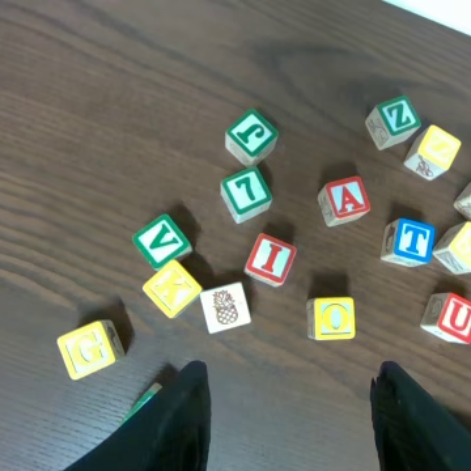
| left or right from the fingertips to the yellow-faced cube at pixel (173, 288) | left |
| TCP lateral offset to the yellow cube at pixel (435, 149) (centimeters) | right 12.0 |
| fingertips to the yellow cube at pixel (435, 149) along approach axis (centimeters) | 27.1 |
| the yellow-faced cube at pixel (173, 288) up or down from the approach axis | down |
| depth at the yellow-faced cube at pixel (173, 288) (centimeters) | 29.6 |
